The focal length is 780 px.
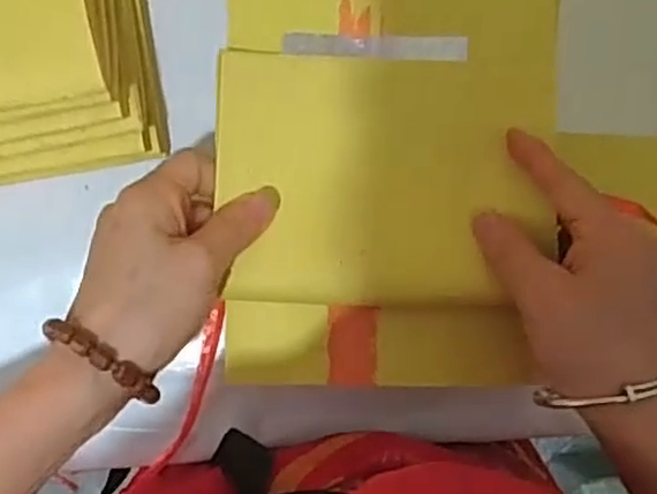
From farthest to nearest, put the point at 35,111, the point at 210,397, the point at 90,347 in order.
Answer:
1. the point at 210,397
2. the point at 35,111
3. the point at 90,347

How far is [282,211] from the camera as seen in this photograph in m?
0.356

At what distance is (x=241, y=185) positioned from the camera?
0.354 m

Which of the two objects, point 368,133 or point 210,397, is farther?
point 210,397

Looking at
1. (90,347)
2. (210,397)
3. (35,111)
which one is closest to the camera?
(90,347)

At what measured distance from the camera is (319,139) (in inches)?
14.33

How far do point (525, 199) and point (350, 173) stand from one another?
8.1 centimetres

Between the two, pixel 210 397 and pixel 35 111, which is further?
pixel 210 397

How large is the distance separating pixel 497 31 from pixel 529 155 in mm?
68

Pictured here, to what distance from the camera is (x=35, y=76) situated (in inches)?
13.02

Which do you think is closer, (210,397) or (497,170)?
(497,170)

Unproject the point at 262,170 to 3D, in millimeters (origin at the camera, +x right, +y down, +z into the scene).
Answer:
(-31, -35, 358)

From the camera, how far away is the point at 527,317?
13.01 inches

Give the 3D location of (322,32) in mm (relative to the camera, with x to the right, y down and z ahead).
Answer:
(-3, -101, 373)

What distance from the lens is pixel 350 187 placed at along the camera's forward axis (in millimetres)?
360

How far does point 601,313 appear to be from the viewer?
31.3 cm

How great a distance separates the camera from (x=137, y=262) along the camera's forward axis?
30.3 cm

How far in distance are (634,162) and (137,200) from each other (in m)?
0.272

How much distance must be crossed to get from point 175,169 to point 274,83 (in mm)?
65

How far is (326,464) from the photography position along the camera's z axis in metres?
0.363

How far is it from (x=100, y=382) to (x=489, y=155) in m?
0.201

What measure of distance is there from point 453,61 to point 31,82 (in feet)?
0.625

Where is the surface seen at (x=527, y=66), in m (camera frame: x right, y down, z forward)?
(0.094, -0.085, 0.372)
